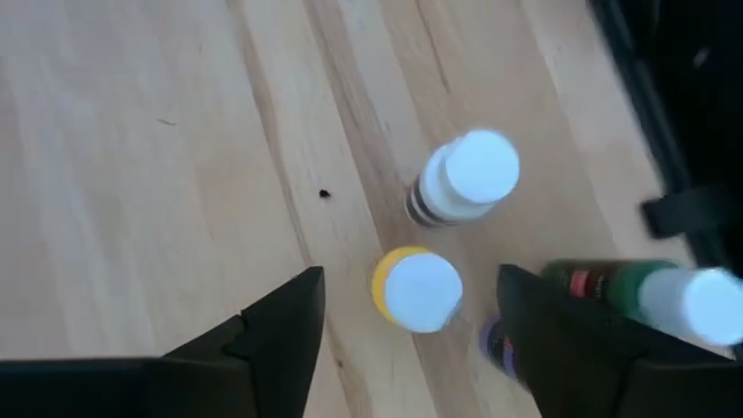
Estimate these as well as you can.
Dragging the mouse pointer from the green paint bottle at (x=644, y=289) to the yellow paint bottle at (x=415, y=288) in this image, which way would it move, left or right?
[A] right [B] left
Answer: [B]
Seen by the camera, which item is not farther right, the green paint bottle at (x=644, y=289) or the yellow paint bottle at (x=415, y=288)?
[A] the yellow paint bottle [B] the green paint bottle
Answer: [A]
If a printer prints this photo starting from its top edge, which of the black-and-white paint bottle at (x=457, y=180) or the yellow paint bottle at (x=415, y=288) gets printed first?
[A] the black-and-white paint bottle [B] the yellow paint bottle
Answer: [A]
